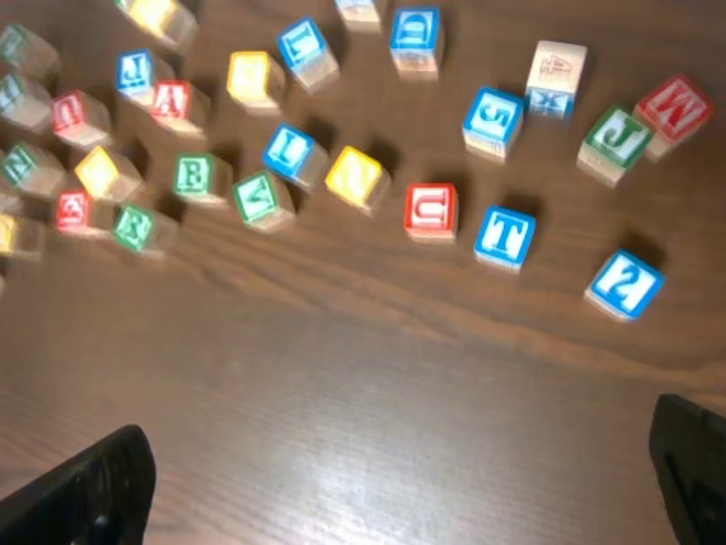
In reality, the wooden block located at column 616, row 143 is 3.1 centimetres wide.
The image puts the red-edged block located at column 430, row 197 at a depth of 31.2 centimetres.
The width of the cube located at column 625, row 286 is 3.2 centimetres.
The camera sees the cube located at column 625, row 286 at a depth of 27.8 centimetres.
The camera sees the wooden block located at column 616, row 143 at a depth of 28.8 centimetres.
